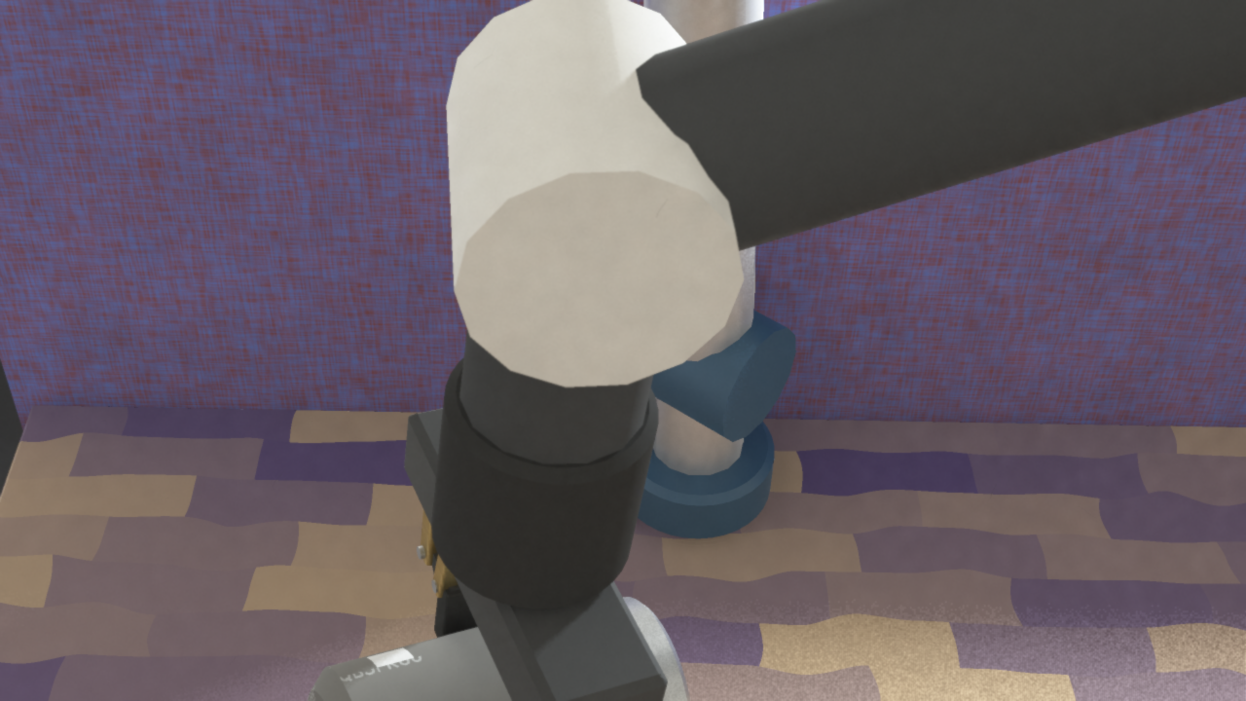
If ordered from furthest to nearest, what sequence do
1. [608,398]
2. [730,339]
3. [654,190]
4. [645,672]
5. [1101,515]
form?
1. [1101,515]
2. [730,339]
3. [645,672]
4. [608,398]
5. [654,190]

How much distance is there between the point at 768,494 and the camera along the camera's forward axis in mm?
928

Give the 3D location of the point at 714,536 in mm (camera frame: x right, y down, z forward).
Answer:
(49, 101, 910)

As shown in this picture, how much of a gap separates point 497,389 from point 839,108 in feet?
0.372

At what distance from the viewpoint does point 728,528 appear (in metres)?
0.909

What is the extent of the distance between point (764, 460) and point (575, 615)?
1.484 feet

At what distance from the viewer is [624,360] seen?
1.292ft

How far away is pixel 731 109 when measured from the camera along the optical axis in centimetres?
37.2

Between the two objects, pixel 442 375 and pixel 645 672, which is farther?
pixel 442 375

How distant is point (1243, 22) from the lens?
0.358m

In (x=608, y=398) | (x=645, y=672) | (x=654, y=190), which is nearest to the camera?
(x=654, y=190)

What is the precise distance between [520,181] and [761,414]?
0.532m

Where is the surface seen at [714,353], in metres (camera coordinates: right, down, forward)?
(0.046, 0.002, 0.836)

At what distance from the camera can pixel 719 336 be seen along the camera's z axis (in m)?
0.827

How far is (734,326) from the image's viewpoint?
82.8 cm

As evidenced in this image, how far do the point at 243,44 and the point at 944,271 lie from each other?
1.256 ft

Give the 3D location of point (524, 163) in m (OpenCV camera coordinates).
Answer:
(-0.021, -0.040, 0.363)

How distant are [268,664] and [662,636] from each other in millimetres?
360

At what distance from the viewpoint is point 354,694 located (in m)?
0.514

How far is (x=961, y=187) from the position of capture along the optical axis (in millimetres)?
866

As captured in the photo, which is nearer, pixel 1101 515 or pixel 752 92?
pixel 752 92

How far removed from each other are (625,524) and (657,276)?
103 millimetres
